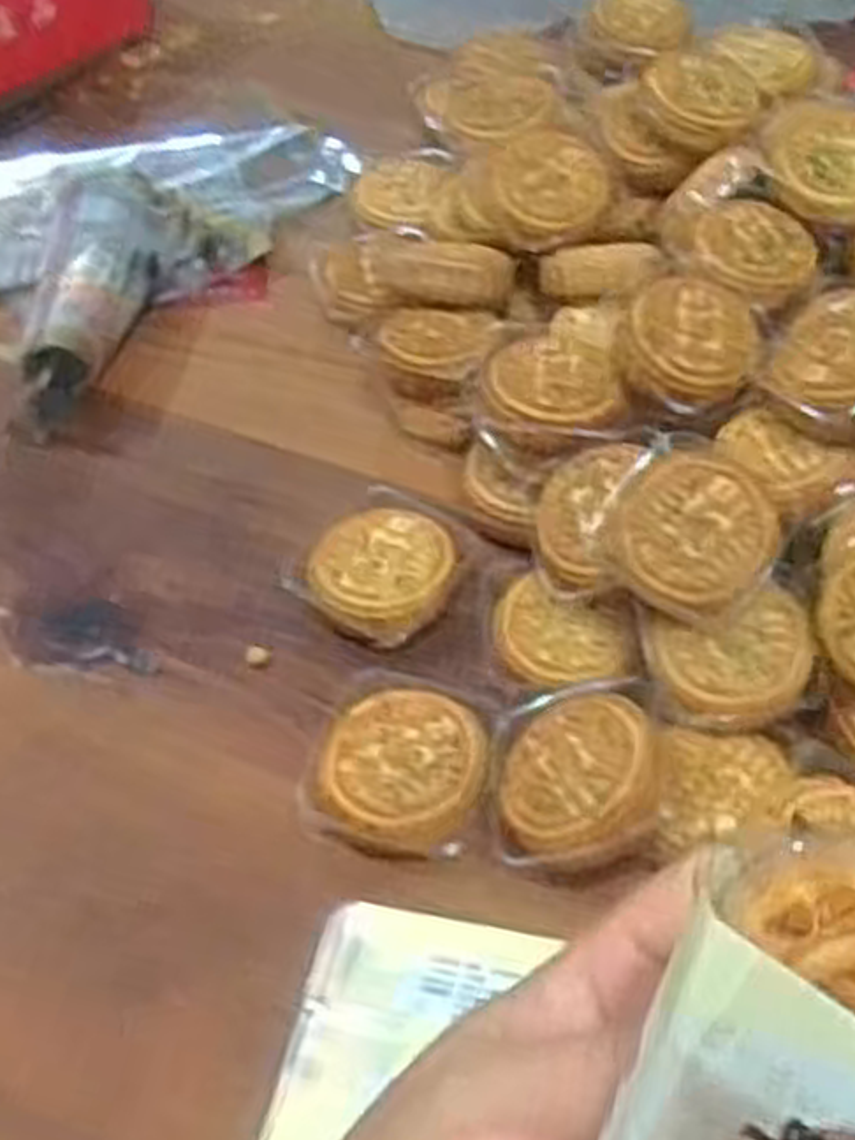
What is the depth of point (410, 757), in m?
0.551
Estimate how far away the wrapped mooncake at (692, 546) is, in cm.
56.3
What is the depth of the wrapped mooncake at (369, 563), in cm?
63.4
